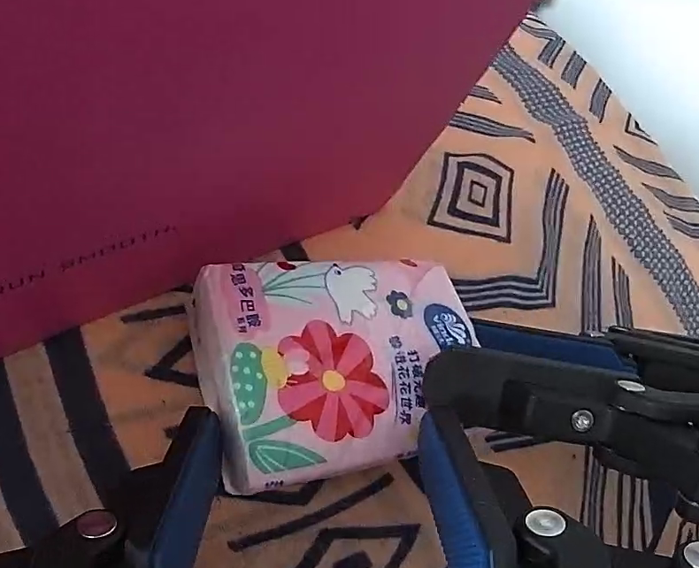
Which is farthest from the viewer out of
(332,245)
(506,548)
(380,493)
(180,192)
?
(332,245)

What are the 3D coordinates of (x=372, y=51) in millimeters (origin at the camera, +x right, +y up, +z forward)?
(5, 49, 108)

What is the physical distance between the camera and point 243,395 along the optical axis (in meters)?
0.111

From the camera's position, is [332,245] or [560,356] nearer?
[560,356]

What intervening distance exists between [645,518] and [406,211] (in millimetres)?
152

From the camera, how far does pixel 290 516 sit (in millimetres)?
126

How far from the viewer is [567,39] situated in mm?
1401

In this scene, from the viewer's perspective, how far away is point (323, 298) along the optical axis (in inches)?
5.20

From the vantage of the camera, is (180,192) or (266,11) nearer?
(266,11)

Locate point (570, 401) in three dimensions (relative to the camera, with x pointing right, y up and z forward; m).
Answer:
(0.049, -0.026, 0.113)

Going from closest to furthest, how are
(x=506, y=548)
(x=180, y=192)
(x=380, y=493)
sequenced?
1. (x=506, y=548)
2. (x=180, y=192)
3. (x=380, y=493)

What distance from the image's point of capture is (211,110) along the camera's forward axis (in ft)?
0.306

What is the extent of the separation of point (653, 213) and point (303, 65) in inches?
11.45

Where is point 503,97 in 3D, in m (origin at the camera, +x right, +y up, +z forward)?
(0.089, 0.107, 0.294)

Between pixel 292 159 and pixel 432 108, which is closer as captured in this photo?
pixel 292 159

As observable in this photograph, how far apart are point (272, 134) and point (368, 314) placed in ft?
0.165

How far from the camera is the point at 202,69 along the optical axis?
0.271 feet

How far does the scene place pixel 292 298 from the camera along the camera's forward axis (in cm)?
12.8

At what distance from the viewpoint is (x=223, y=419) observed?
113 millimetres

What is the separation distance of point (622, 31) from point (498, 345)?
150.6cm

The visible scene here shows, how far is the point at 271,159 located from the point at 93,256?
45 mm

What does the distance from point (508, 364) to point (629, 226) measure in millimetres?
208

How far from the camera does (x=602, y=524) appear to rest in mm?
164
